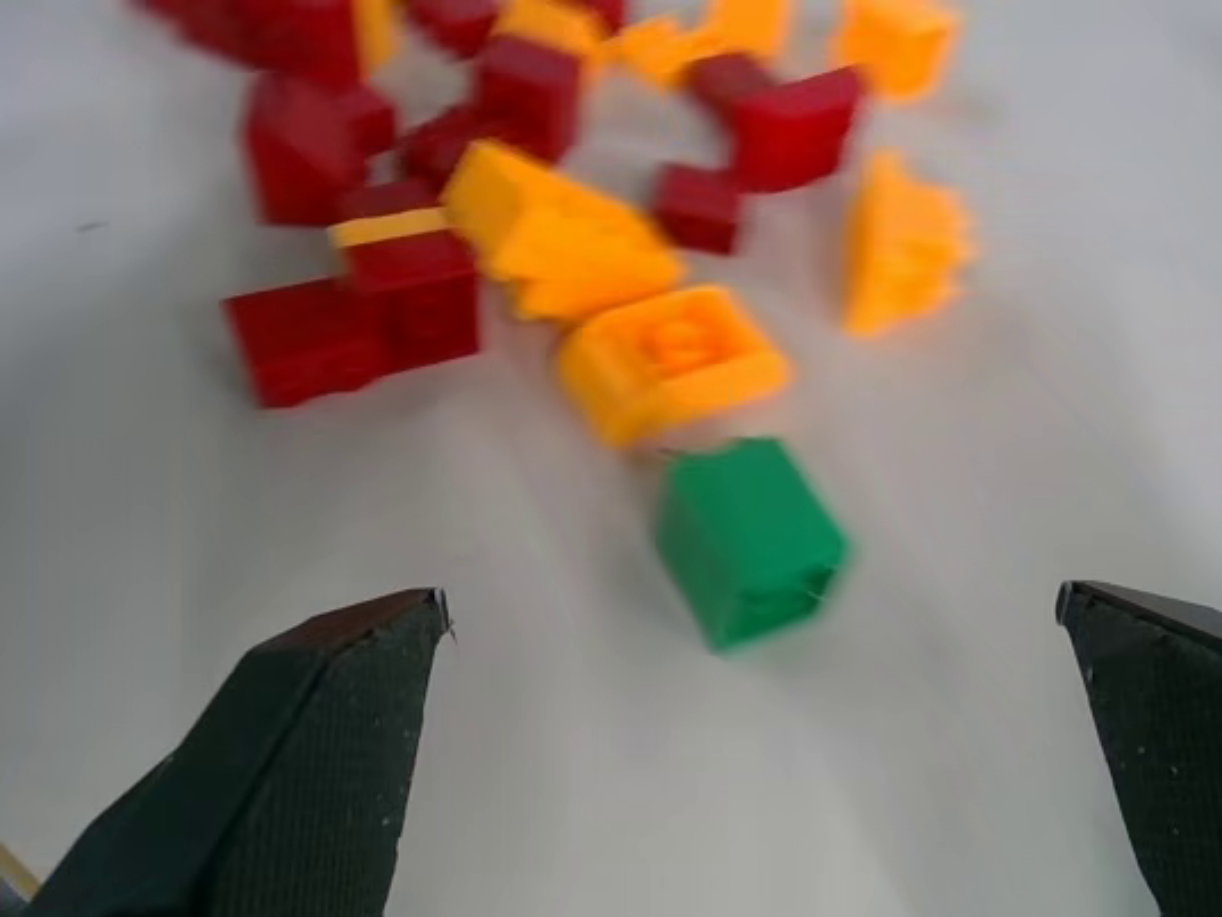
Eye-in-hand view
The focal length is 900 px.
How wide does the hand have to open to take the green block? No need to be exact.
Maybe 39 millimeters.

